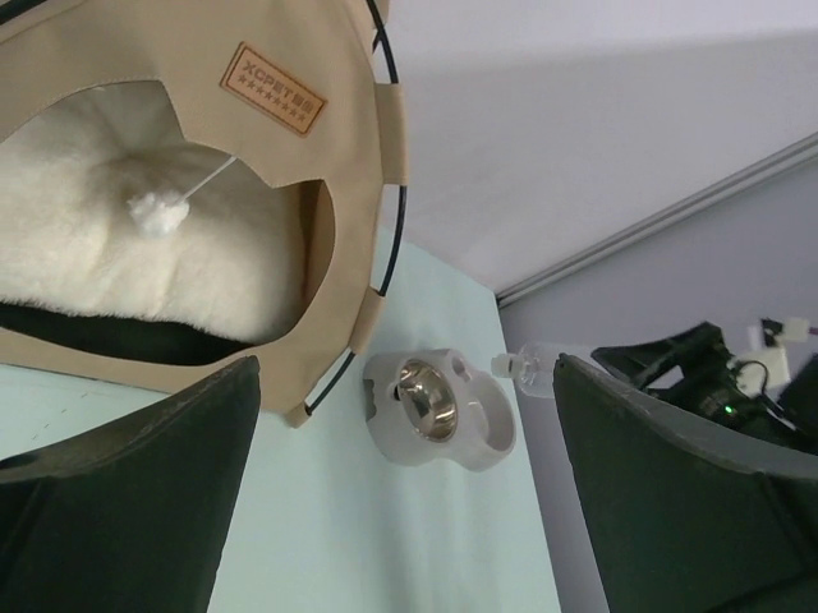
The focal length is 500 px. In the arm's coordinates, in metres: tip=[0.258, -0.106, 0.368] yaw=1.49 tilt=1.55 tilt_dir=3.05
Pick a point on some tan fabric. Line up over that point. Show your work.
Tan fabric: at (67, 47)
Going straight down, the gripper lands at: (32, 556)
Offset right in the image ≈ -0.129 m (as if seen from straight overhead; perspective puts the point's pixel right of the landing spot)
Offset up in the image ≈ 0.180 m
Image right, in the arm's axes = (cos(yaw), sin(yaw)) = (cos(1.49), sin(1.49)) = (0.081, 0.997)
Image up, in the arm's axes = (-sin(yaw), cos(yaw)) = (-0.997, 0.081)
Move = offset right × image right + offset up × image up = -0.129 × (0.081, 0.997) + 0.180 × (-0.997, 0.081) = (-0.190, -0.114) m
Goal = tip + move = (0.258, -0.106) + (-0.190, -0.114) = (0.068, -0.220) m
Distance to move = √((-0.190)² + (-0.114)²) = 0.222 m
Already lined up (within 0.02 m)? 0.222 ≥ 0.02, so no
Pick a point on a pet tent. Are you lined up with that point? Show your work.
Pet tent: at (194, 86)
Going straight down, the gripper lands at: (32, 556)
Offset right in the image ≈ -0.073 m (as if seen from straight overhead; perspective puts the point's pixel right of the landing spot)
Offset up in the image ≈ 0.208 m
Image right, in the arm's axes = (cos(yaw), sin(yaw)) = (cos(1.49), sin(1.49)) = (0.081, 0.997)
Image up, in the arm's axes = (-sin(yaw), cos(yaw)) = (-0.997, 0.081)
Move = offset right × image right + offset up × image up = -0.073 × (0.081, 0.997) + 0.208 × (-0.997, 0.081) = (-0.213, -0.056) m
Goal = tip + move = (0.258, -0.106) + (-0.213, -0.056) = (0.045, -0.162) m
Distance to move = √((-0.213)² + (-0.056)²) = 0.220 m
Lined up (within 0.02 m)? 0.220 ≥ 0.02, so no
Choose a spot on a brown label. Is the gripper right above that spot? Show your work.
Brown label: at (253, 79)
Going straight down, the gripper lands at: (32, 556)
Offset right in the image ≈ -0.048 m (as if seen from straight overhead; perspective puts the point's pixel right of the landing spot)
Offset up in the image ≈ 0.230 m
Image right, in the arm's axes = (cos(yaw), sin(yaw)) = (cos(1.49), sin(1.49)) = (0.081, 0.997)
Image up, in the arm's axes = (-sin(yaw), cos(yaw)) = (-0.997, 0.081)
Move = offset right × image right + offset up × image up = -0.048 × (0.081, 0.997) + 0.230 × (-0.997, 0.081) = (-0.233, -0.029) m
Goal = tip + move = (0.258, -0.106) + (-0.233, -0.029) = (0.025, -0.135) m
Distance to move = √((-0.233)² + (-0.029)²) = 0.235 m
Lined up (within 0.02 m)? 0.235 ≥ 0.02, so no
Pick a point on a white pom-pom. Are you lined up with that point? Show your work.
White pom-pom: at (157, 213)
Going straight down, the gripper lands at: (32, 556)
Offset right in the image ≈ -0.042 m (as if seen from straight overhead; perspective puts the point's pixel right of the landing spot)
Offset up in the image ≈ 0.213 m
Image right, in the arm's axes = (cos(yaw), sin(yaw)) = (cos(1.49), sin(1.49)) = (0.081, 0.997)
Image up, in the arm's axes = (-sin(yaw), cos(yaw)) = (-0.997, 0.081)
Move = offset right × image right + offset up × image up = -0.042 × (0.081, 0.997) + 0.213 × (-0.997, 0.081) = (-0.216, -0.025) m
Goal = tip + move = (0.258, -0.106) + (-0.216, -0.025) = (0.042, -0.131) m
Distance to move = √((-0.216)² + (-0.025)²) = 0.217 m
Lined up (within 0.02 m)? 0.217 ≥ 0.02, so no
